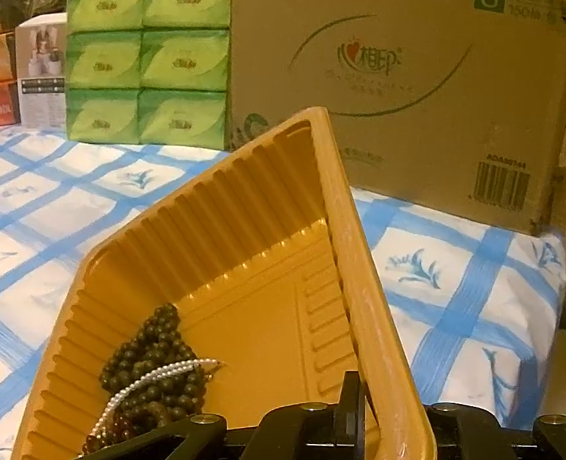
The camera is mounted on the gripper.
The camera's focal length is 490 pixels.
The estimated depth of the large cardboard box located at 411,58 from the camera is 461 mm.
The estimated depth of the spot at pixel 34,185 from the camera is 567 mm.
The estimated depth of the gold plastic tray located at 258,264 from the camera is 315 mm.
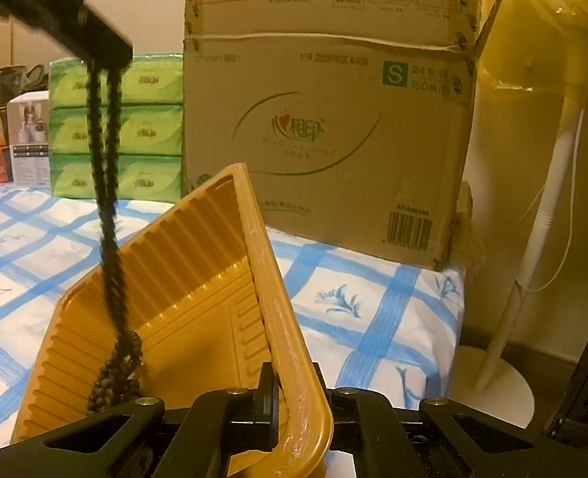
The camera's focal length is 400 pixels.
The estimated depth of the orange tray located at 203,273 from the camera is 315 mm.
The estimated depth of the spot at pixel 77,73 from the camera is 581 mm.
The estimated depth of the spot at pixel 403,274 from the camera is 477 mm.
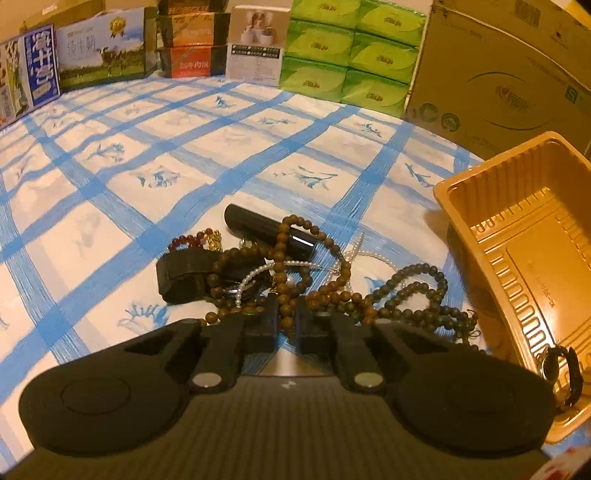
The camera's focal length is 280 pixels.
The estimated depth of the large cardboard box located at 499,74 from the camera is 322 mm.
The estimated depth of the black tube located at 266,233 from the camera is 203 mm.
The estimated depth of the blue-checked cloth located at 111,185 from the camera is 242 mm.
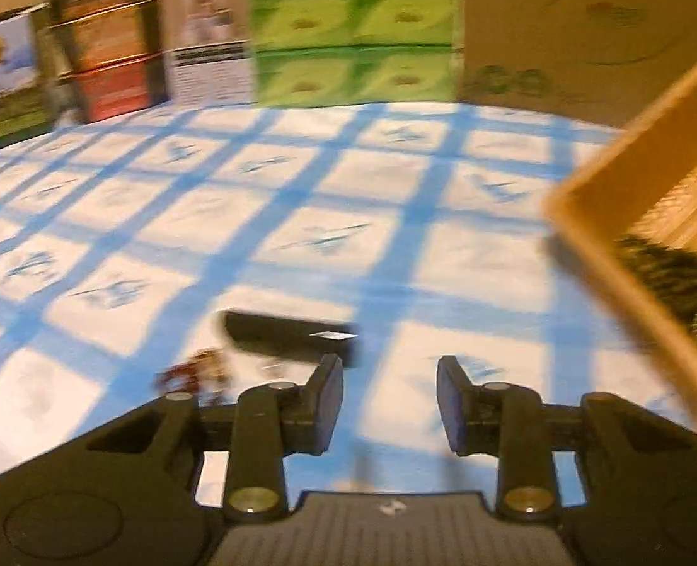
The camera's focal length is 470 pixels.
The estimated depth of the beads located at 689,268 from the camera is 248 mm.
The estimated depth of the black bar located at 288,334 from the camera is 253 mm.
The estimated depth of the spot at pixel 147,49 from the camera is 591 mm.
